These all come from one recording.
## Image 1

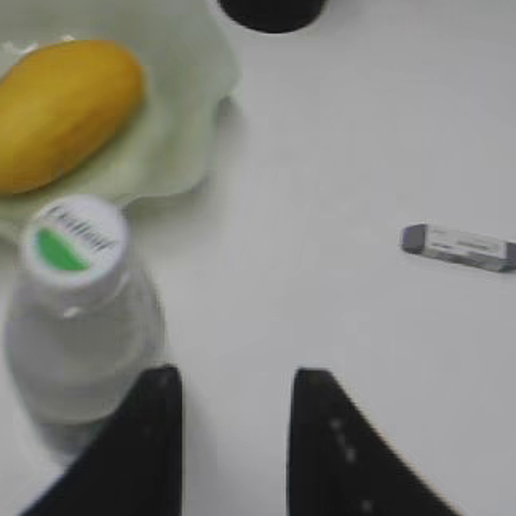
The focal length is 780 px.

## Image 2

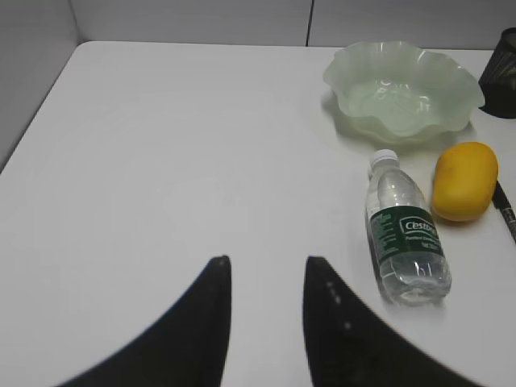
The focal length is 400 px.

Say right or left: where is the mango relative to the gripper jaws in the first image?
left

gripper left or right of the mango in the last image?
left

